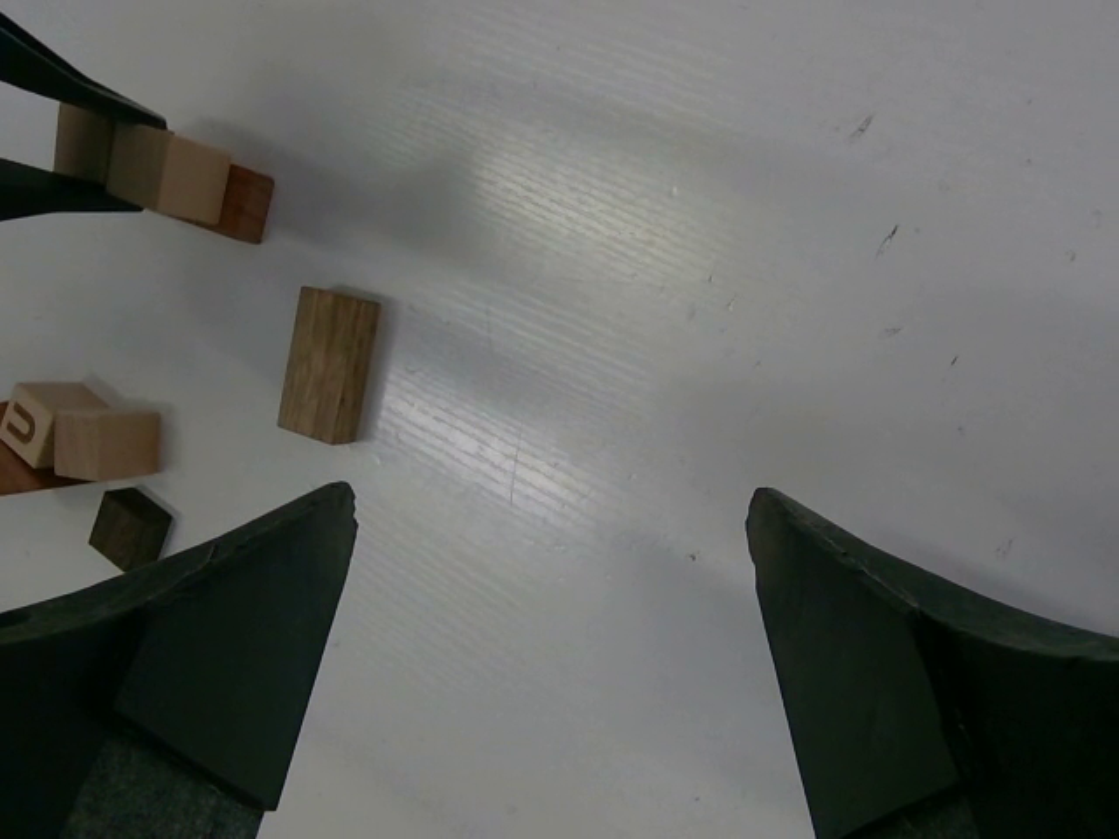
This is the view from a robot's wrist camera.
Does a band rising from the image's bottom edge touch the tan block at [161, 170] before it touches the plain tan cube at [107, 444]? Answer: no
Stitching this image onto the right end of a panorama, would the tan block at [161, 170] sit nearer the stitch line than the far edge? Answer: yes
Which side of centre would the plain tan cube at [107, 444] appear on in a copy of this photo wrongly mirrored left-to-right twice, left or right? Answer: left
